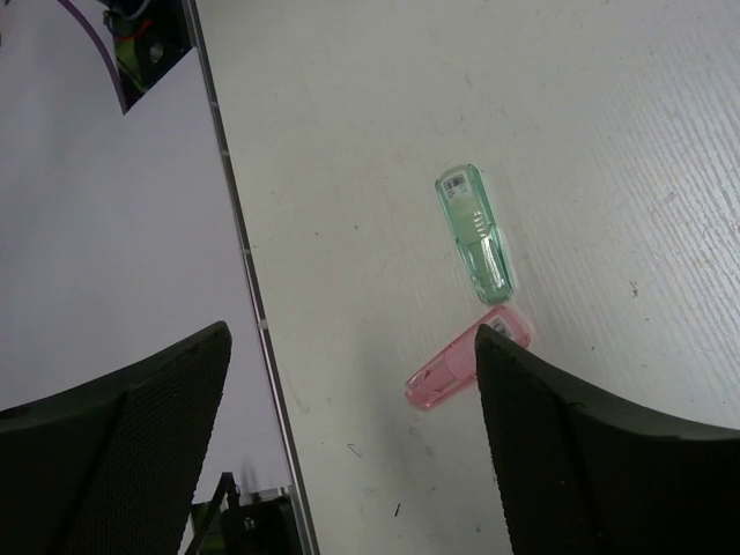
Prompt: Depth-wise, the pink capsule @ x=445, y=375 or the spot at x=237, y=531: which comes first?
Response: pink capsule @ x=445, y=375

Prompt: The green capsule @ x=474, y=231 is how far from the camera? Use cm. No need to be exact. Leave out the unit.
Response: 26

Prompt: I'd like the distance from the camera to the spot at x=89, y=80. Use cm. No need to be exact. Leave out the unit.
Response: 54

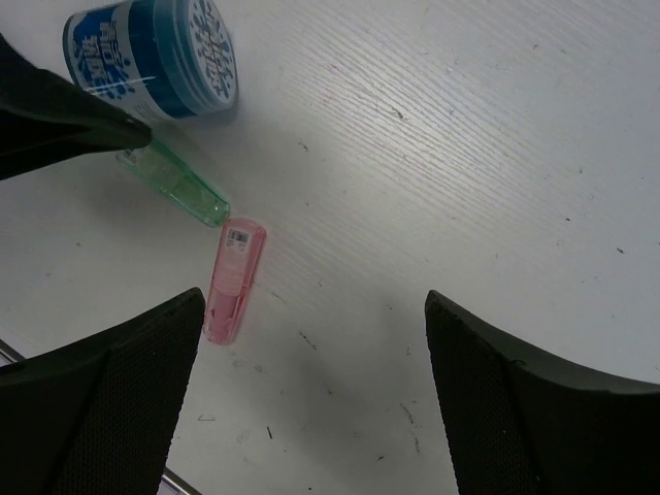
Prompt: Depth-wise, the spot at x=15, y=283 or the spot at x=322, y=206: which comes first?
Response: spot at x=322, y=206

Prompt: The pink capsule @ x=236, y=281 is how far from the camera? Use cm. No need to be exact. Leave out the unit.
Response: 26

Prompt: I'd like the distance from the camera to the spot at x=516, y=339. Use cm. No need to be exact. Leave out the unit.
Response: 10

